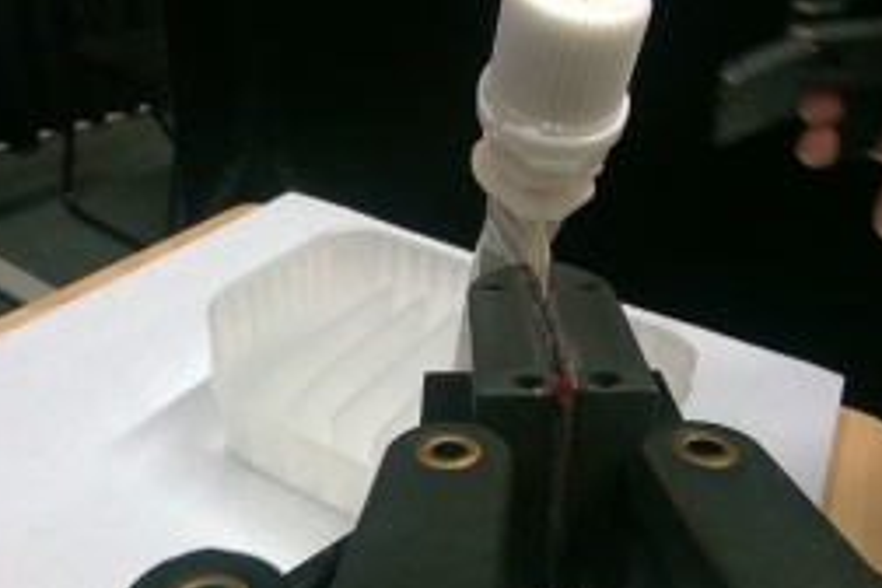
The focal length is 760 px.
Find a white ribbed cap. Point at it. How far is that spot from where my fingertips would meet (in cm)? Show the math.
Where the fingertips would meet: pixel (526, 355), depth ≈ 11.4 cm
White ribbed cap: pixel (547, 103), depth ≈ 7.8 cm
Forward = object depth - fingertip depth = 7.8 - 11.4 = -3.6 cm
Right of the fingertips ≈ -0.1 cm
Down from the fingertips ≈ -2.8 cm
Total distance = √(forward² + right² + down²) = √((-3.6)² + (-0.1)² + (-2.8)²) = 4.6 cm
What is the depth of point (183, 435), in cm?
43.2
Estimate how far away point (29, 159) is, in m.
2.20
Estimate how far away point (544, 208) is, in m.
0.09
